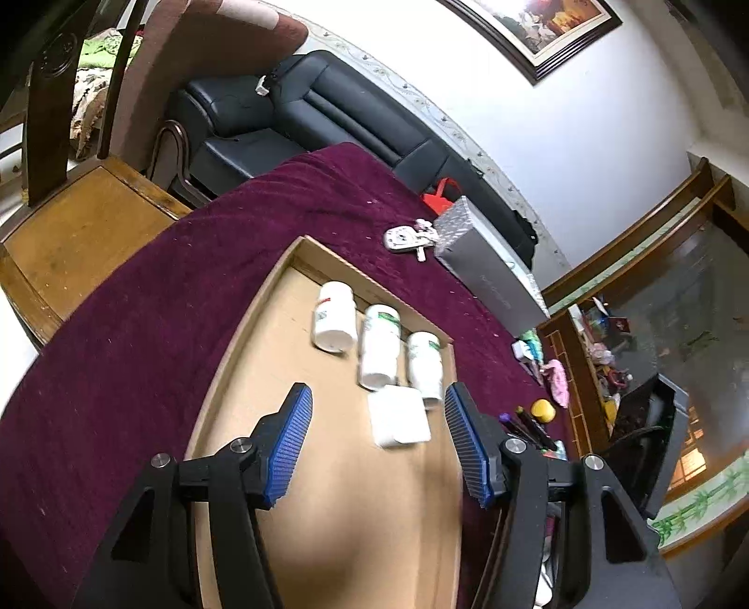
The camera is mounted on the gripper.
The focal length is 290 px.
Guess the length of the white bottle @ (334, 332). No need to be exact. 0.06m
Tell me the distance from the viewpoint to the white bottle @ (334, 332). No need to be exact. 0.22m
To pick up the white bottle @ (334, 332), how wide is it across? No need to be exact. 0.03m
What's the distance to the grey box @ (472, 248) from the camera position? No need to be exact. 0.49m
How far is the cardboard tray @ (365, 527) from me, looking through this camera? No need to be exact. 0.17m
